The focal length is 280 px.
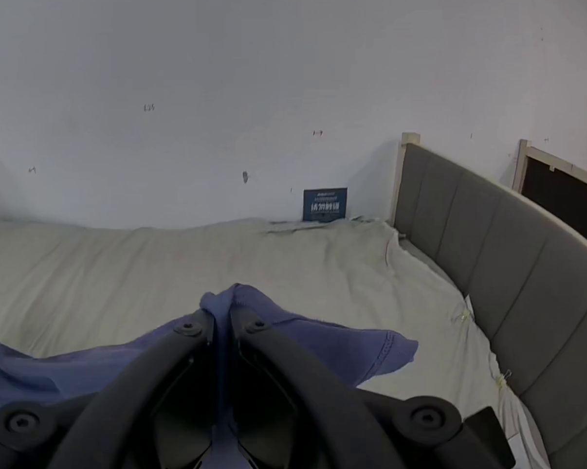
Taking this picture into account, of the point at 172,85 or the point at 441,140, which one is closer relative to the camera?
the point at 172,85

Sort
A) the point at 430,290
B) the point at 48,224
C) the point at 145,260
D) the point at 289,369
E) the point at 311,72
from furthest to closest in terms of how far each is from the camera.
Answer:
the point at 48,224 → the point at 311,72 → the point at 145,260 → the point at 430,290 → the point at 289,369

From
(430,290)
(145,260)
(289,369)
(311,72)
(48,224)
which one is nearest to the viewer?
(289,369)

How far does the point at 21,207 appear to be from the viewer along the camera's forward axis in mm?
887

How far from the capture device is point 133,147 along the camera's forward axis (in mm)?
872

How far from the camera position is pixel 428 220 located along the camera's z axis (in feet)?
2.681

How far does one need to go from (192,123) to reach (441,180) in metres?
0.842

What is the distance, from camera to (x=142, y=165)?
91.2cm

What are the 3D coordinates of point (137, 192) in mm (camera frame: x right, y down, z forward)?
(-611, -154, 960)

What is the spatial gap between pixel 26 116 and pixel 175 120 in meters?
0.723

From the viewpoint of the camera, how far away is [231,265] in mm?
811

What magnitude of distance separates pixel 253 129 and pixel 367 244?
1.826ft

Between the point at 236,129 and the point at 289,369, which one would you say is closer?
the point at 289,369

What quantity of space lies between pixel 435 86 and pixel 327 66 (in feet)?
1.547

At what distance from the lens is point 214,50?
762 mm

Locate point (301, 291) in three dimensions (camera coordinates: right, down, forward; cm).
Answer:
(2.4, 14.7, 71.9)

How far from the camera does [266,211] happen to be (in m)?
1.084

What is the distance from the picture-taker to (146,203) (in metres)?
0.986

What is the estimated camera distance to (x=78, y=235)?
0.876 m

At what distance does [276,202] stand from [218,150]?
302 mm

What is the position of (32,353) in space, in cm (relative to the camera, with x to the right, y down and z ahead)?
(-55.7, 31.3, 40.1)

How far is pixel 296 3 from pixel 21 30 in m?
1.155

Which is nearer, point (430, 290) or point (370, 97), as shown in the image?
point (430, 290)
